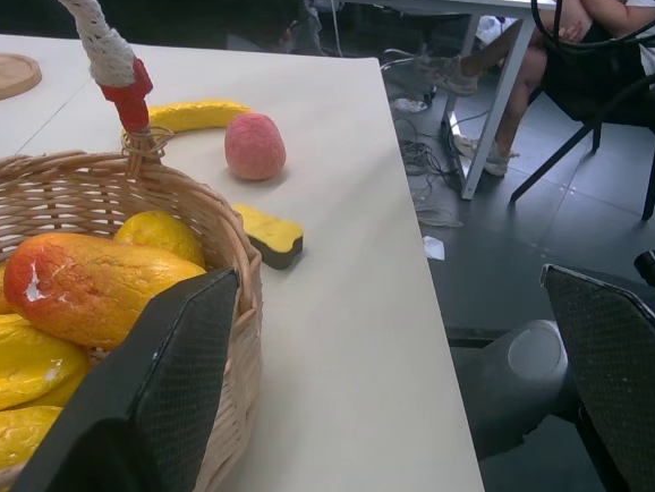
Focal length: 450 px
Looking through the camera, point [248, 281] is about 202 millimetres away.
Comparing point [350, 191] with point [313, 466], the nearer to the camera is point [313, 466].
The distance from the camera to point [289, 167] comes out to 475 millimetres.
Between point [107, 290] and point [407, 438], the one that lies farther from the camera is point [407, 438].
